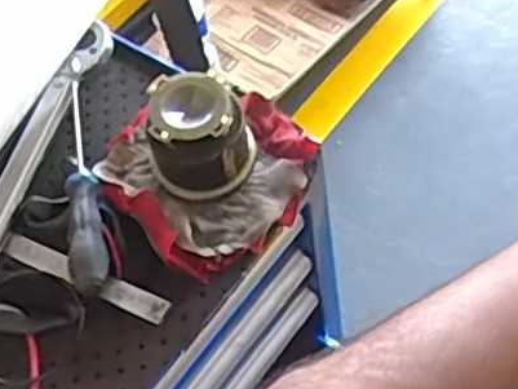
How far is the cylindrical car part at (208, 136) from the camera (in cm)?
58.9
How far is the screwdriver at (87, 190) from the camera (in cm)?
60.4
